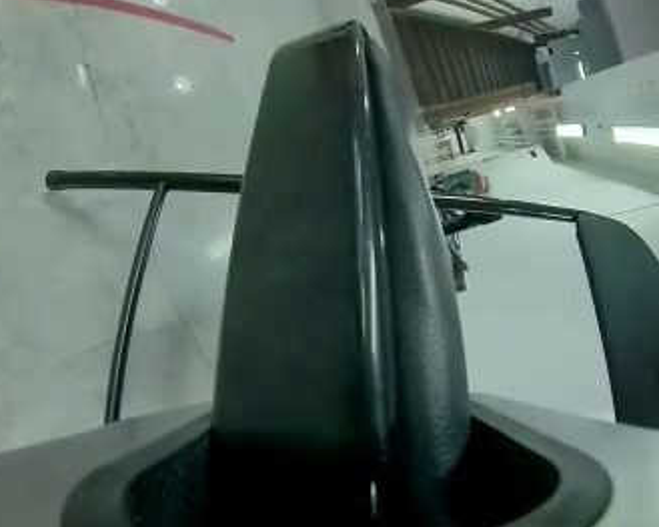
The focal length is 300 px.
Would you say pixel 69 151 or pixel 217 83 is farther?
pixel 217 83

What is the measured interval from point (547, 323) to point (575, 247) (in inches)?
38.74

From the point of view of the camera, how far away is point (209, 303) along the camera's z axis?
0.559 meters

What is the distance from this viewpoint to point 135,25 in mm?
447

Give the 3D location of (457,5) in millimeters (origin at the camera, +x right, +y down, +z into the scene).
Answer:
(1643, -3376, 2997)

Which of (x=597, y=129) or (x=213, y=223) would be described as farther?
(x=597, y=129)

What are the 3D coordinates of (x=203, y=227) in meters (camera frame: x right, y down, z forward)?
(-0.251, -0.071, 0.578)

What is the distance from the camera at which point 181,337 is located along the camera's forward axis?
489 mm

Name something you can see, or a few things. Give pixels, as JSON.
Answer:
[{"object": "dark slab", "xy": [339, 343]}]

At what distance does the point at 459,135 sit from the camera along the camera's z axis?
4.411 m

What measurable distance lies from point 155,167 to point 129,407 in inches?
15.68

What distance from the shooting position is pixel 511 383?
1.102 metres

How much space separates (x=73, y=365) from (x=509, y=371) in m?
1.440

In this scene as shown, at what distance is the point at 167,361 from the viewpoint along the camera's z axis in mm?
455

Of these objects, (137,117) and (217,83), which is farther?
(217,83)

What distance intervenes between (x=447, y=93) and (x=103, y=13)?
3.879m

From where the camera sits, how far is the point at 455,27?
3.420 meters

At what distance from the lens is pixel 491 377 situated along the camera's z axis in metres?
1.179
